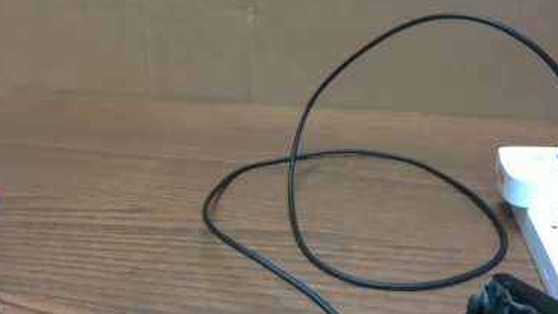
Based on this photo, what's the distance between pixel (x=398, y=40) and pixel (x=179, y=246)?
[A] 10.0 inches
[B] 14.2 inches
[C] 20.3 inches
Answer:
[B] 14.2 inches
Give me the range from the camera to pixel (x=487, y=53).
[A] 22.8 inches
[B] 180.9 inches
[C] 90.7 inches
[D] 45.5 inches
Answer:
[A] 22.8 inches
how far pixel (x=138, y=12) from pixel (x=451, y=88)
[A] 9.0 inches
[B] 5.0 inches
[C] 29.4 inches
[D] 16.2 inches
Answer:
[D] 16.2 inches
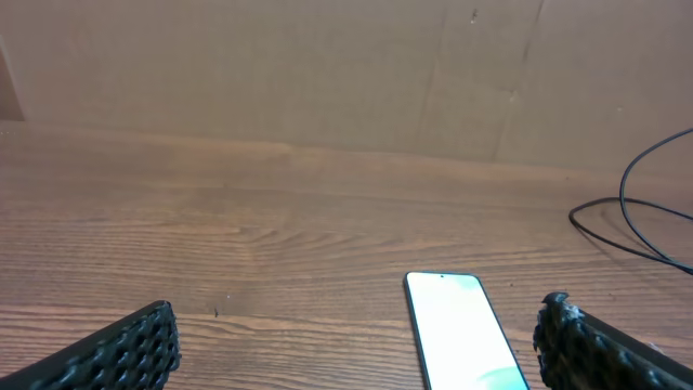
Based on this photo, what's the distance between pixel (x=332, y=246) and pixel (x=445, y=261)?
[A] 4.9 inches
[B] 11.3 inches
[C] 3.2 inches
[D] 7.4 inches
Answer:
[A] 4.9 inches
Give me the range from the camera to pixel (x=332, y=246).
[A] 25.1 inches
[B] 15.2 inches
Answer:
[B] 15.2 inches
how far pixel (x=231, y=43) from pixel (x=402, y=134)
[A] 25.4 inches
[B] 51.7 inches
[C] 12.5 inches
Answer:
[C] 12.5 inches
